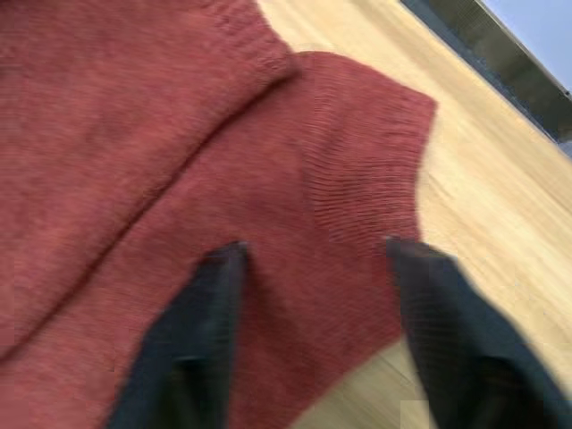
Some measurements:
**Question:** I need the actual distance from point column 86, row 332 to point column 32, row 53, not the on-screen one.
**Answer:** distance from point column 86, row 332 to point column 32, row 53 is roughly 3.1 inches

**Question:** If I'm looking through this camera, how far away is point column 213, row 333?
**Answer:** The depth at point column 213, row 333 is 2.5 inches.

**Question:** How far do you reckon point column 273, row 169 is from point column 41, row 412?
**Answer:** Measured in 3D, the distance from point column 273, row 169 to point column 41, row 412 is 3.3 inches.

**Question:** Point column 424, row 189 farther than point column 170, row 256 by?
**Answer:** In this image, point column 424, row 189 is behind point column 170, row 256 by roughly 0.9 inches.

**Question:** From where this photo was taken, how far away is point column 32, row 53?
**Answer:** In camera coordinates, point column 32, row 53 has a depth of 3.8 inches.

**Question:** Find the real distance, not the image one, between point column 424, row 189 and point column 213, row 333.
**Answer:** Measured point to point, point column 424, row 189 and point column 213, row 333 are 3.3 inches apart.

